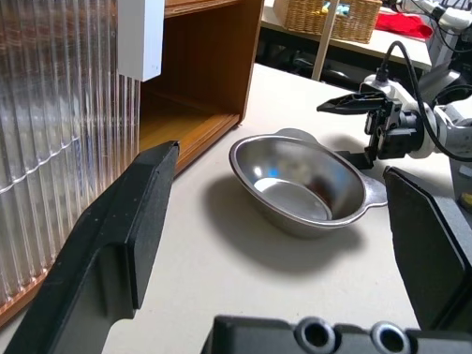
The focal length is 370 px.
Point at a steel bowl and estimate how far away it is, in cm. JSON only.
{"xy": [311, 192], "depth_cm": 39.6}
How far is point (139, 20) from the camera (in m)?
0.194
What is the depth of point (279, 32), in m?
1.102
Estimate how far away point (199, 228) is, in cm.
32.4
